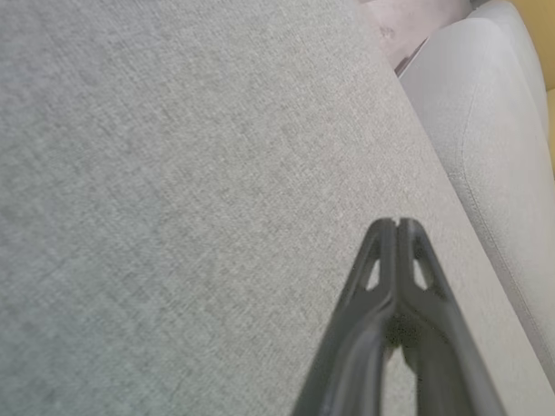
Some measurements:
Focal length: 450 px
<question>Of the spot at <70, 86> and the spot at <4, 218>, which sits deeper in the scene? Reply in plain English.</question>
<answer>The spot at <70, 86>, by depth.</answer>
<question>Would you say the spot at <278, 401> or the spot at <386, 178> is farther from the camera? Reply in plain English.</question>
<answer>The spot at <386, 178> is further.</answer>
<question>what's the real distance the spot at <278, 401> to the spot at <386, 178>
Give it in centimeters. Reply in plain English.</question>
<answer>It comes to 14.9 centimetres.</answer>
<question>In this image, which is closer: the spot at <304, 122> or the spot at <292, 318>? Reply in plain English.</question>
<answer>It looks like the spot at <292, 318> is nearer.</answer>
